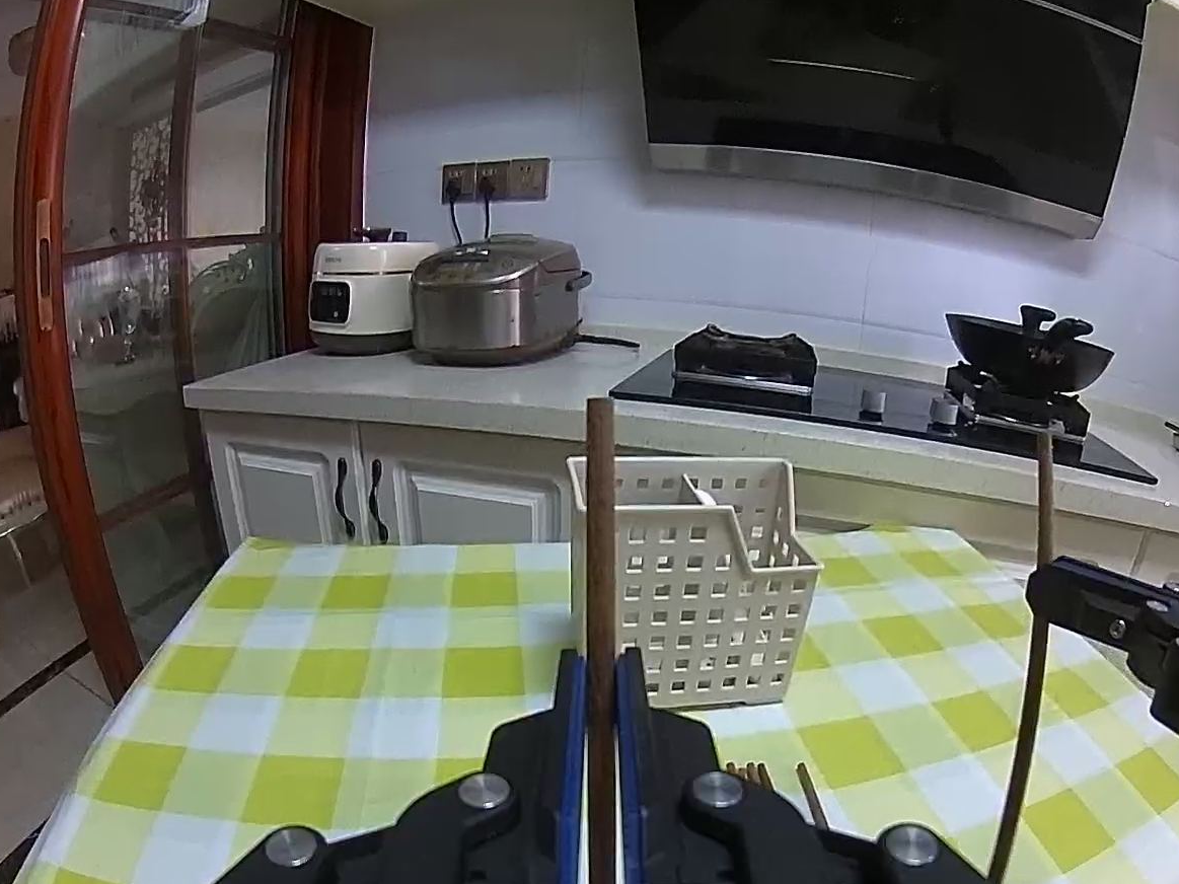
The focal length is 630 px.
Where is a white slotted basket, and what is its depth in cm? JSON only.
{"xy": [714, 569], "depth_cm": 34.9}
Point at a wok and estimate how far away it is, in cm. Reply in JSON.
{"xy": [1029, 359], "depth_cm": 73.3}
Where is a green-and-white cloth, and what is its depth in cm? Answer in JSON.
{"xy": [319, 688], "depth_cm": 39.3}
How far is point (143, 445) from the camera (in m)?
1.003
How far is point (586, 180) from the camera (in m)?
1.184
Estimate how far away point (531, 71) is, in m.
1.109
